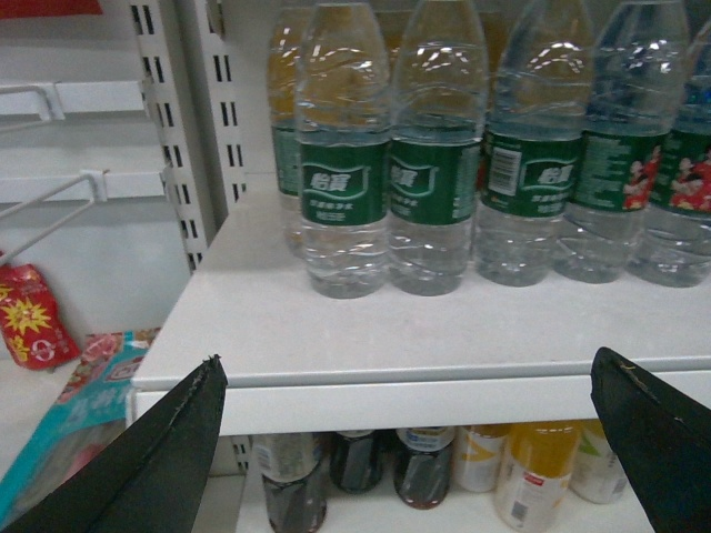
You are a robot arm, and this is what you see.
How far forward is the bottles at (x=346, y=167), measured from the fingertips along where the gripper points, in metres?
0.210

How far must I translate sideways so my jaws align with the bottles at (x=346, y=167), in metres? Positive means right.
-0.020

